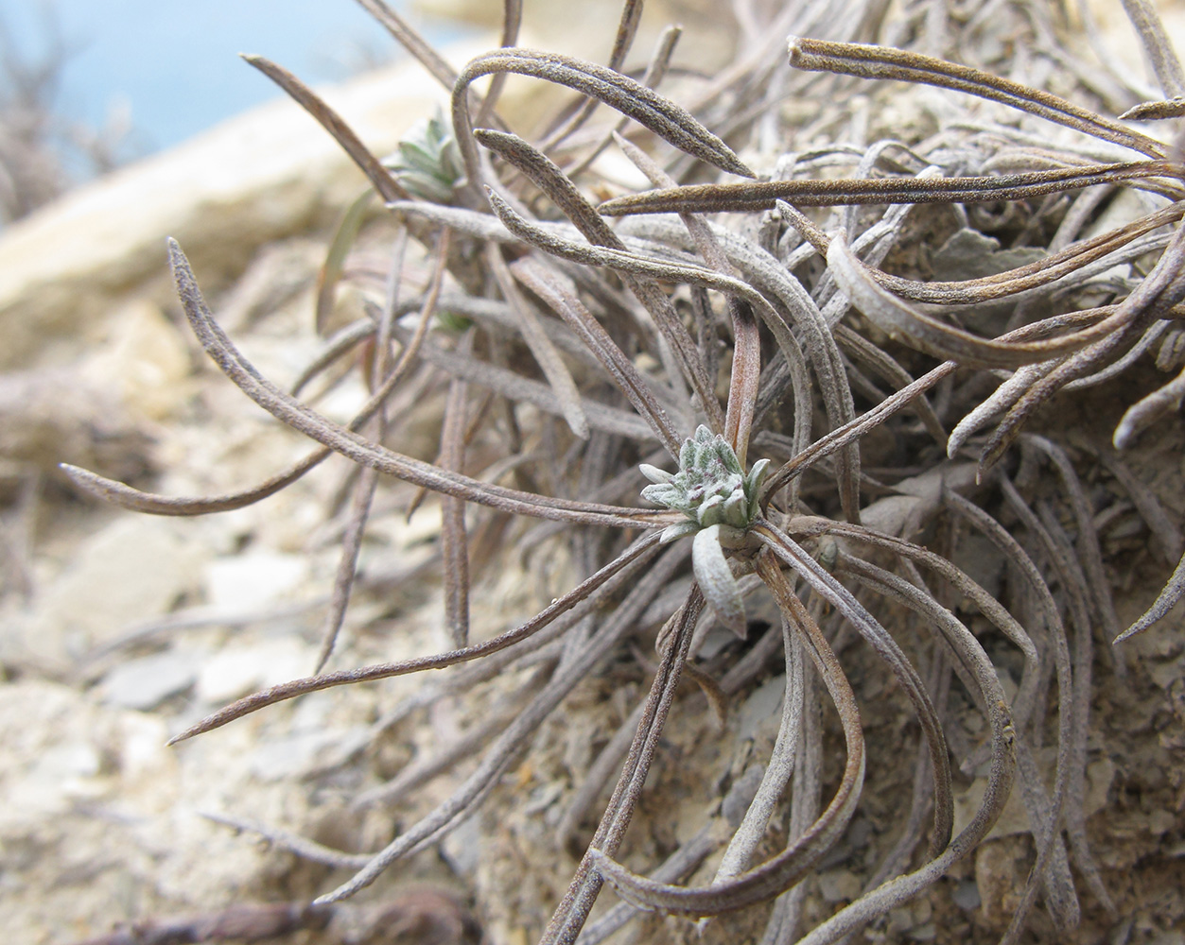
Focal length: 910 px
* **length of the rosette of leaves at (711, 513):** 2cm
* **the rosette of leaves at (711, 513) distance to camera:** 9cm
